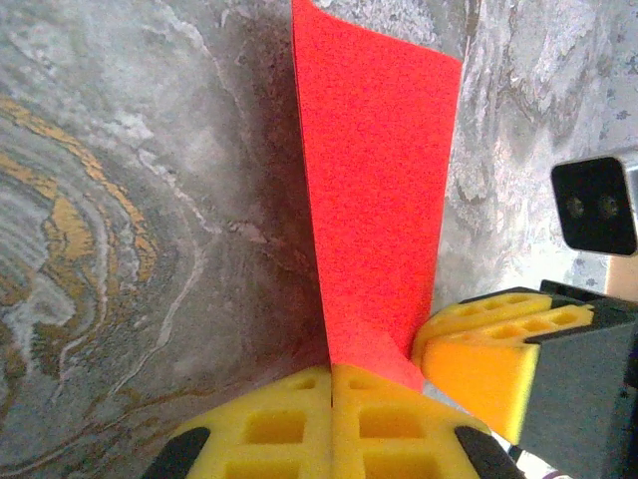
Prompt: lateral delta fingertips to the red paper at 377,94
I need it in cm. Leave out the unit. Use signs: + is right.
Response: +1.3

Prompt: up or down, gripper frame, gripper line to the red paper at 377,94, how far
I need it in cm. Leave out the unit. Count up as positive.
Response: +6.1

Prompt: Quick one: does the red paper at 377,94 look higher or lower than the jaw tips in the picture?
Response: higher

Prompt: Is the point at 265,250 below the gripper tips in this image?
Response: no

